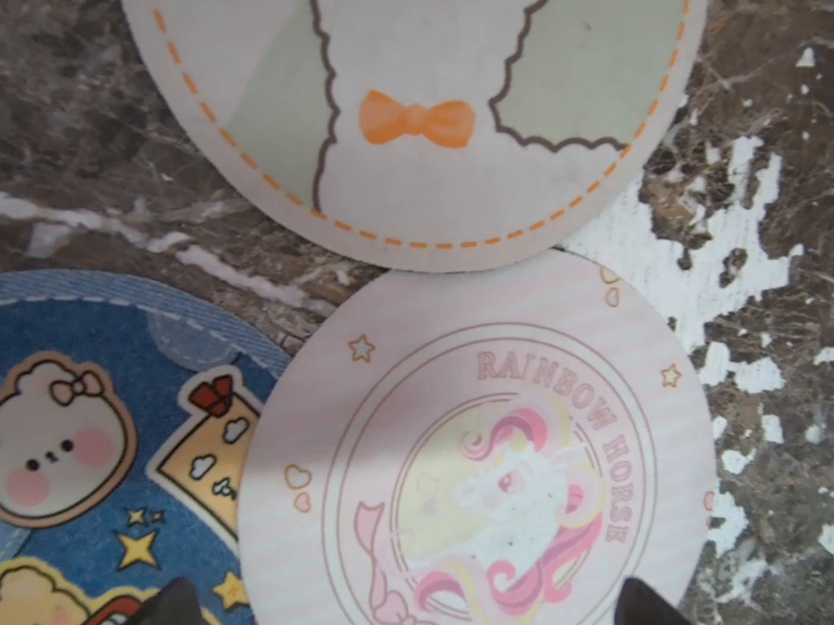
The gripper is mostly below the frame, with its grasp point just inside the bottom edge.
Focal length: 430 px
What's the camera depth reading for the blue-rimmed round cartoon coaster seen at (34,423)?
1) 0.318 metres 2) 0.200 metres 3) 0.126 metres 4) 0.504 metres
3) 0.126 metres
what's the in-plane offset to the blue-rimmed round cartoon coaster seen at (34,423) from the tool tip's line
1) 0.110 metres right; 0.015 metres up 2) 0.110 metres left; 0.015 metres up
2) 0.110 metres left; 0.015 metres up
